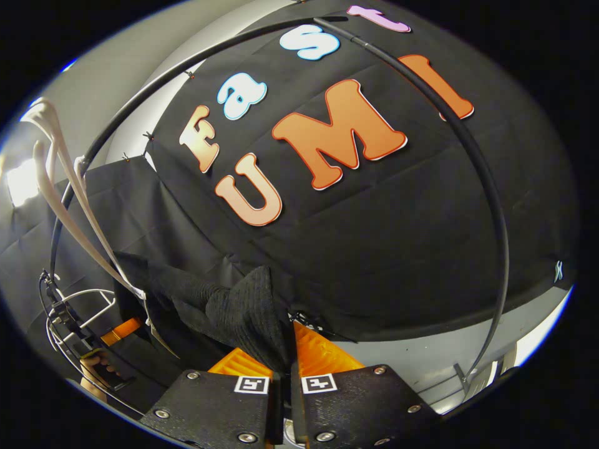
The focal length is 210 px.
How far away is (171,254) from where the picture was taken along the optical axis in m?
1.00

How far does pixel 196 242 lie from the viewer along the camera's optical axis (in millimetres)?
1093

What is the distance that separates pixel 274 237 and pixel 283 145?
46.9 centimetres

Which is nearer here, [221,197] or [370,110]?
[370,110]

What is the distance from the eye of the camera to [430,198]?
547mm

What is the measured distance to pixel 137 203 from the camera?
38.29 inches

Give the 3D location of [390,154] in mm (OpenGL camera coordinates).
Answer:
(281, 238, -525)

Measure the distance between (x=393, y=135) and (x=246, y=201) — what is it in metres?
0.66

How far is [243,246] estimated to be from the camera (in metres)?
1.05

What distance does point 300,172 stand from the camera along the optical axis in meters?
0.69

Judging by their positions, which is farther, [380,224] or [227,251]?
[227,251]

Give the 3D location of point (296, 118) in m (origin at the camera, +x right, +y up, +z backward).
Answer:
(-0.003, 0.400, -0.572)

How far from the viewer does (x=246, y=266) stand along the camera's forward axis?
110.4 cm

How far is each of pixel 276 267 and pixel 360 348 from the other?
1.00 metres

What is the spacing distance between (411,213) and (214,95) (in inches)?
39.01

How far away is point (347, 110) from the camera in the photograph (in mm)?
501

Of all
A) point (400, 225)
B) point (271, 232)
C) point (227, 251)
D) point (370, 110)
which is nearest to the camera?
point (370, 110)
